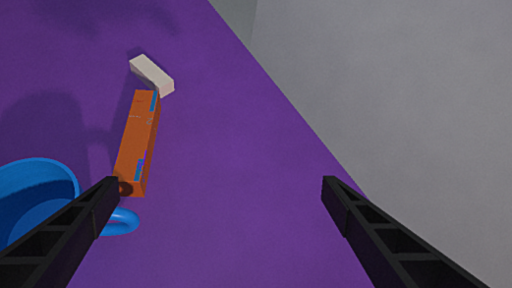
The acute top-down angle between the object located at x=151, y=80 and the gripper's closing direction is 46 degrees.
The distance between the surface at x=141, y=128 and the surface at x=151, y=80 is 82 millimeters.
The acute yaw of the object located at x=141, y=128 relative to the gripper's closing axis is 89 degrees.
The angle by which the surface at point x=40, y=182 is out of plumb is 4 degrees.
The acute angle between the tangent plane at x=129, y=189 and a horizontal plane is 90 degrees.
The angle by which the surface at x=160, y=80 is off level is 1 degree.
